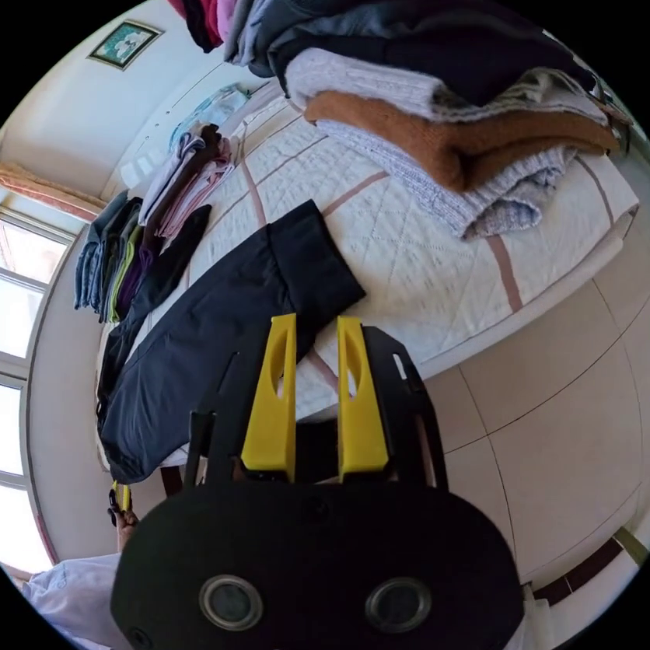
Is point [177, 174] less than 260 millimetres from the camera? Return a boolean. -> false
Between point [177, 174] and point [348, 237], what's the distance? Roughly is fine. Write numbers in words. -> four hundred seventy-two millimetres
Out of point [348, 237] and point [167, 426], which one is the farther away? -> point [167, 426]
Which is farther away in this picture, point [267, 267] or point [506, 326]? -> point [267, 267]
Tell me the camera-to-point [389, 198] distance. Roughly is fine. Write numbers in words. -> one hundred seventy-seven millimetres
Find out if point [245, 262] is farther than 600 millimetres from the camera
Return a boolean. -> false
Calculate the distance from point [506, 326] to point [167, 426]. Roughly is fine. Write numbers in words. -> four hundred ninety-eight millimetres
